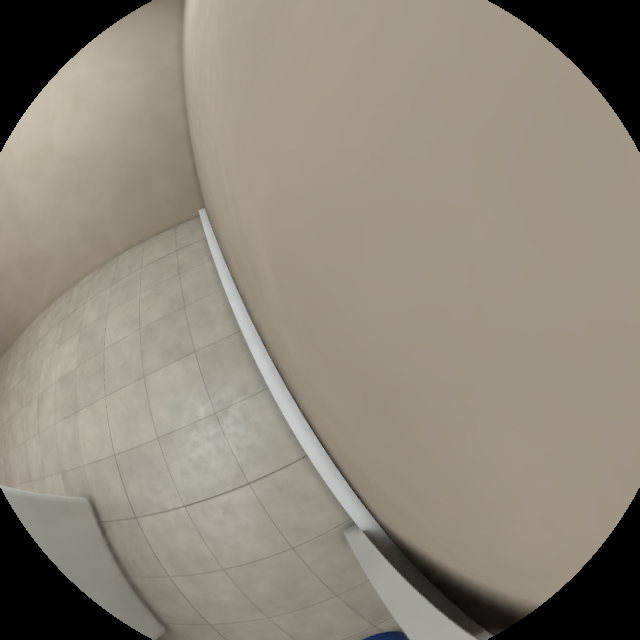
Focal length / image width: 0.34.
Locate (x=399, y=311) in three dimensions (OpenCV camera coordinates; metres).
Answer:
(0.038, -0.004, 0.099)

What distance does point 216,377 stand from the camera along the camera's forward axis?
0.86 meters

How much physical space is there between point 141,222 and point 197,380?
1588 mm

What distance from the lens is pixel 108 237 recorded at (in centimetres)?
116.8

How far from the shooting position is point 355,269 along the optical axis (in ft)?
0.38

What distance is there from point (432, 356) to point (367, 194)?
7.8 centimetres

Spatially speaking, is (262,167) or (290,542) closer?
(262,167)

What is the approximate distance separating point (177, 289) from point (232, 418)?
0.87 metres

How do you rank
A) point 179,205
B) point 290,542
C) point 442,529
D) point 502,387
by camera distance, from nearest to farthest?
1. point 502,387
2. point 442,529
3. point 290,542
4. point 179,205

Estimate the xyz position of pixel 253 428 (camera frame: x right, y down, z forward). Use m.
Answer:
(-0.262, 0.428, 0.758)

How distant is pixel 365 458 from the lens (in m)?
0.27

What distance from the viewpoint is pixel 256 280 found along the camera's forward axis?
431mm

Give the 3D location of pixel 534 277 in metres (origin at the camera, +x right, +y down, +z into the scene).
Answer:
(0.058, -0.012, 0.038)

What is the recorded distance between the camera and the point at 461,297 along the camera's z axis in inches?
2.55

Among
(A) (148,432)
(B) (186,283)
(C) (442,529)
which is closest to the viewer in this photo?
(C) (442,529)

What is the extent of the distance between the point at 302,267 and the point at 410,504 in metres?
0.30

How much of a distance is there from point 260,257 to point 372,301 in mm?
246

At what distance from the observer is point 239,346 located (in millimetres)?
960

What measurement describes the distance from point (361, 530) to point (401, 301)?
825 millimetres

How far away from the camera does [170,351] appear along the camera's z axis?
2.980 feet

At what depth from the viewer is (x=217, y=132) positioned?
0.869ft

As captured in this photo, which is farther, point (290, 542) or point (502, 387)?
point (290, 542)

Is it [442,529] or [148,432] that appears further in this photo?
[148,432]
